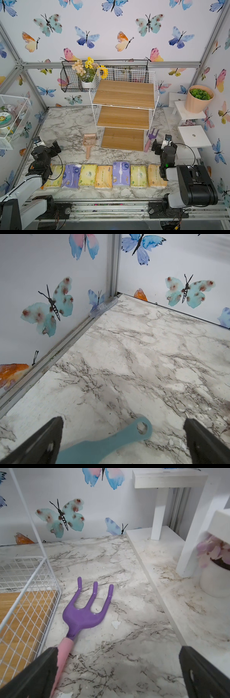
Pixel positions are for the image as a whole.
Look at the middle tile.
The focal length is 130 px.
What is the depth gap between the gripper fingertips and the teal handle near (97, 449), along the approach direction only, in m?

0.04 m

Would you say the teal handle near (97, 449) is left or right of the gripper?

Left

